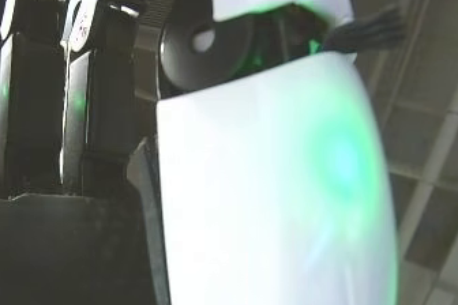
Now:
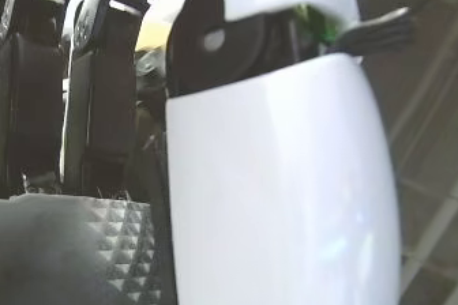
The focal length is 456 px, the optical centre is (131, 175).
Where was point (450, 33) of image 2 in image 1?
out of view
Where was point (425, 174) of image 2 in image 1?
[423, 92]
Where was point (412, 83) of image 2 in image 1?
[392, 1]
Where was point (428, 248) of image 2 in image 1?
[438, 168]
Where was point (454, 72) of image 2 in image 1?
out of view
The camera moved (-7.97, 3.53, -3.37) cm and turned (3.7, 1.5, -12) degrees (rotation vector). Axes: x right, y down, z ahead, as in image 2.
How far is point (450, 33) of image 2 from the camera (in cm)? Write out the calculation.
Same point in image 1: out of view, so can't triangulate
Depth by eye ≈ 193.3 cm
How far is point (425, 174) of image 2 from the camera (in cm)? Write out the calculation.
Same point in image 1: (423, 92)
Lens distortion: too large to triangulate
Depth by eye ≈ 221.8 cm
